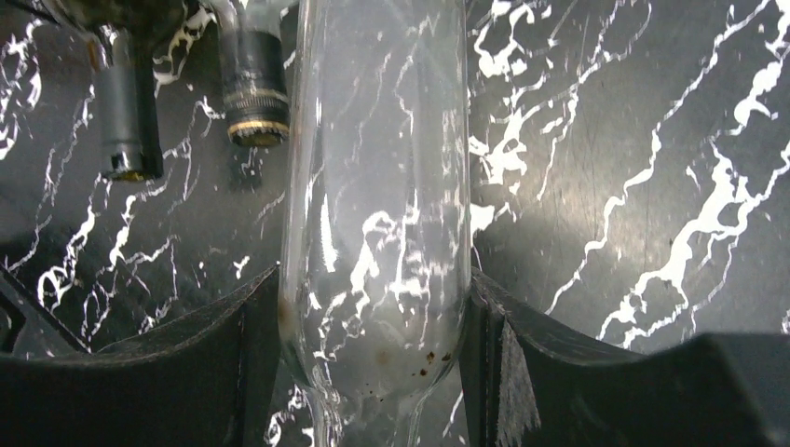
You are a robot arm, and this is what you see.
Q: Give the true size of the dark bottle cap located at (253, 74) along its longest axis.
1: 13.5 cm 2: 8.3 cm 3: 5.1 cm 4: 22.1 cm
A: 3
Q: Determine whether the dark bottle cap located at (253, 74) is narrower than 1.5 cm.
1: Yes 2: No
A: 2
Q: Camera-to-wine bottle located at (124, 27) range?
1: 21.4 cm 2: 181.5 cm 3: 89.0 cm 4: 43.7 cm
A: 1
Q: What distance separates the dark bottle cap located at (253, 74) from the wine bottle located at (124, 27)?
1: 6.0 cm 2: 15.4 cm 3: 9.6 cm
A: 3
